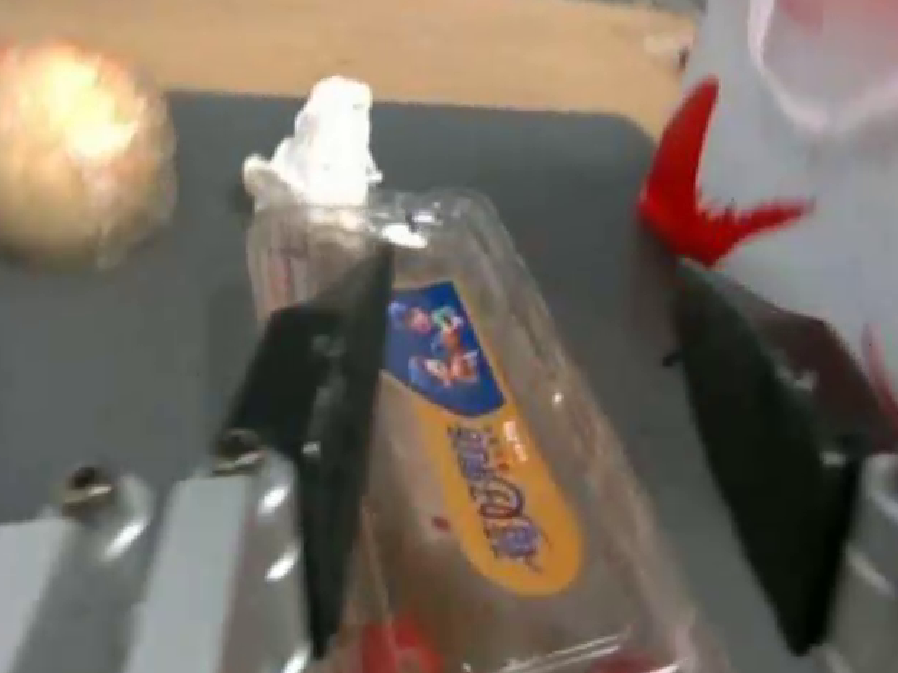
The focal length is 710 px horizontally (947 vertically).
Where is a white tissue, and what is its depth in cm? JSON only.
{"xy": [320, 165], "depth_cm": 32.1}
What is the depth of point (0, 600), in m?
0.065
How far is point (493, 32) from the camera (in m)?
0.642
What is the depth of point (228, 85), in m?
0.435
